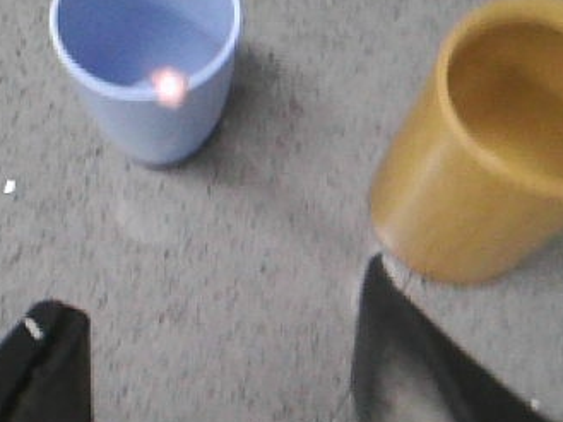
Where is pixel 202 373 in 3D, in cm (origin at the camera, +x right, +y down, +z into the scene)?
(-3.6, 7.4, 39.3)

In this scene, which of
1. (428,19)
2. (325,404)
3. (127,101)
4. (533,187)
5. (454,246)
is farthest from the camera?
(428,19)

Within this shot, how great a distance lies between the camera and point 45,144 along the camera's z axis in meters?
0.423

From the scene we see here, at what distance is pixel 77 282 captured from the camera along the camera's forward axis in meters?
0.401

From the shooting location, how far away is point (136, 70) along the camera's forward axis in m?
0.422

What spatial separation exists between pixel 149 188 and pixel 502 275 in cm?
17.3

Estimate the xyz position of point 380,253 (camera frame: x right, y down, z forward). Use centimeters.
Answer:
(4.7, 2.0, 41.7)

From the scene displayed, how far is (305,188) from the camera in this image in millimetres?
427

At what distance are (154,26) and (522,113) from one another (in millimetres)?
173

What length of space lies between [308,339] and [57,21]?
7.28 inches

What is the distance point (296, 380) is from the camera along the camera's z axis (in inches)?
15.57

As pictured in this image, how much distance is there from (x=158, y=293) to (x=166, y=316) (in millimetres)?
12

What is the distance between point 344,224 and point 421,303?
0.167ft

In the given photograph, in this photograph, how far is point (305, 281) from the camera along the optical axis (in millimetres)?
411

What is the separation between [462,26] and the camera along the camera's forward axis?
1.025 ft

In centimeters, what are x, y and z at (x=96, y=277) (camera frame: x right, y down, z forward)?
(-8.8, 3.2, 40.3)

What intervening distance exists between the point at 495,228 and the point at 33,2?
0.900ft

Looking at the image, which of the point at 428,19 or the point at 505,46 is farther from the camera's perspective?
the point at 428,19

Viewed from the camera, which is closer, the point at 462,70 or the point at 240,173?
the point at 462,70

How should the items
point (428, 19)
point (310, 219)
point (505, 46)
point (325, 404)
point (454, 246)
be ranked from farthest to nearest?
point (428, 19) > point (310, 219) > point (325, 404) > point (454, 246) > point (505, 46)

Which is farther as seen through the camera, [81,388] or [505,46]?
[505,46]

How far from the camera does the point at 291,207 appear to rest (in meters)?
0.423

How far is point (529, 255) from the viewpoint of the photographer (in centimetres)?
38.4
